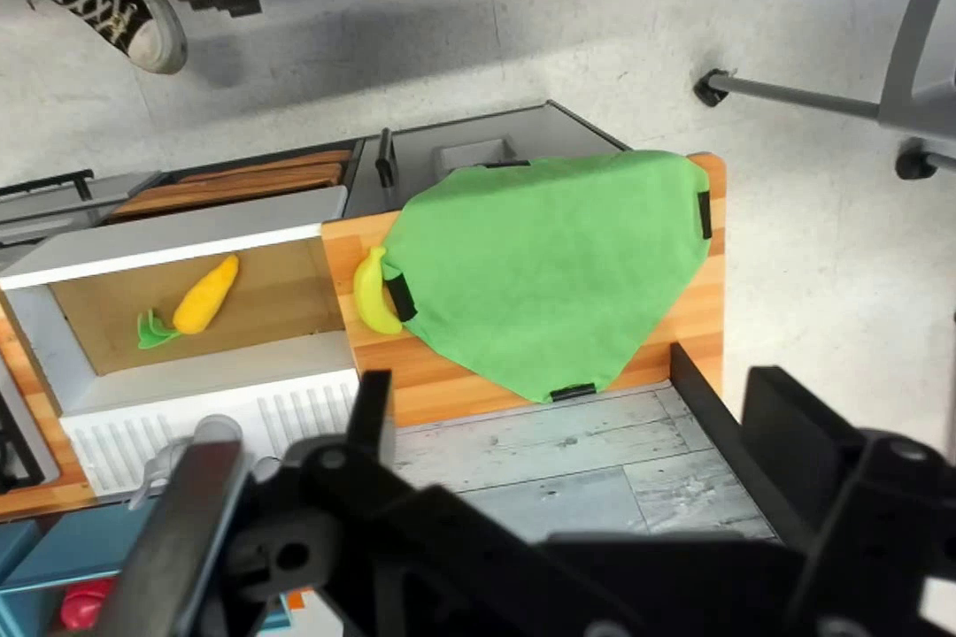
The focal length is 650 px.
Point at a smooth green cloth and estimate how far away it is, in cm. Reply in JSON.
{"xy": [551, 266], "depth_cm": 67.1}
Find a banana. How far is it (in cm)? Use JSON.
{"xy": [370, 292], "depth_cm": 64.4}
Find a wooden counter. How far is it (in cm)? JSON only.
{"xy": [445, 386], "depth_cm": 71.7}
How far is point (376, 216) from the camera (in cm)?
64.1
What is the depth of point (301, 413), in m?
0.715
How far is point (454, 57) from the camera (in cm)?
113.2
